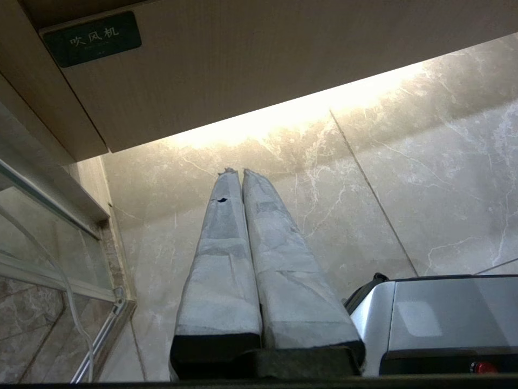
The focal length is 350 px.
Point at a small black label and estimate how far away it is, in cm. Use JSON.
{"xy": [81, 44], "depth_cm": 38.0}
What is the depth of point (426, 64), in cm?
90.0
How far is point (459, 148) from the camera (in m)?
0.814
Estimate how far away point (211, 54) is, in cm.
46.2
